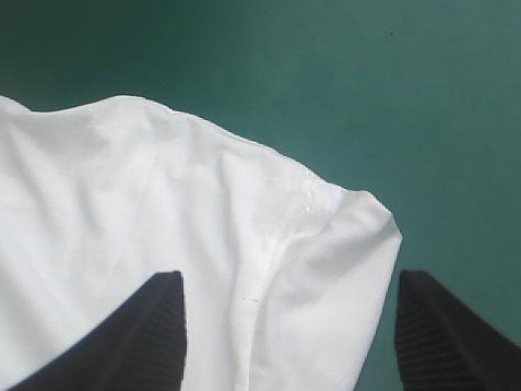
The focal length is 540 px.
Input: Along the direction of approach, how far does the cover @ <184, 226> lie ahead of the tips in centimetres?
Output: 25.8
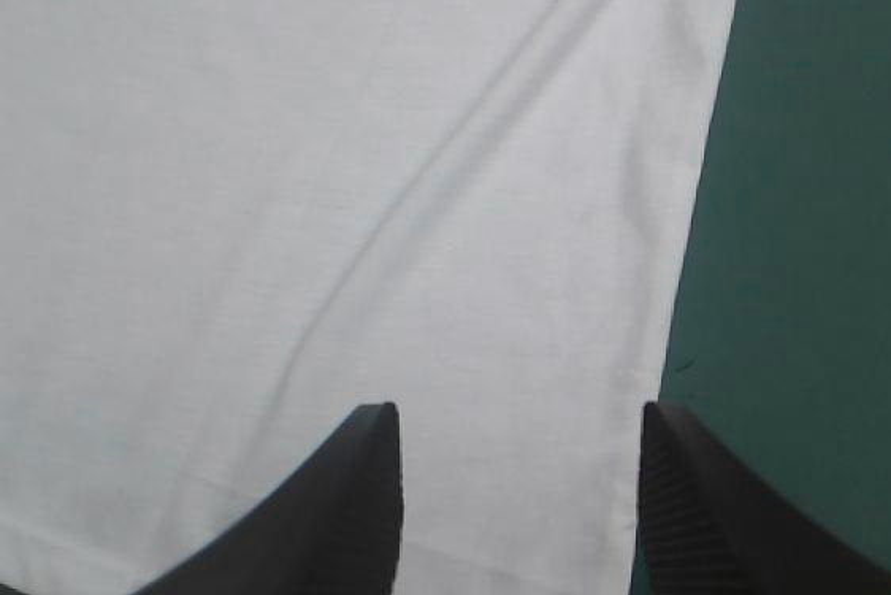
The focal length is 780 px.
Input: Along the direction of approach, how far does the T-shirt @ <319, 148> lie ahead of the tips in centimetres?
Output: 20.7
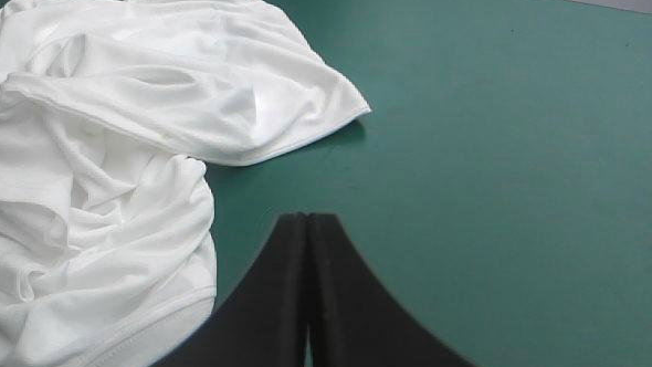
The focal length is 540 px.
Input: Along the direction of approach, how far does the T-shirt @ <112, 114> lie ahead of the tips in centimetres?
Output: 23.1
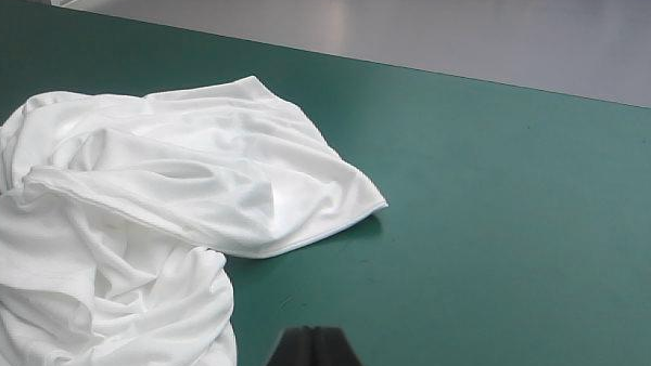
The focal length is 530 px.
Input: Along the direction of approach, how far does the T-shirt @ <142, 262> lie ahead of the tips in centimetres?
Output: 23.1
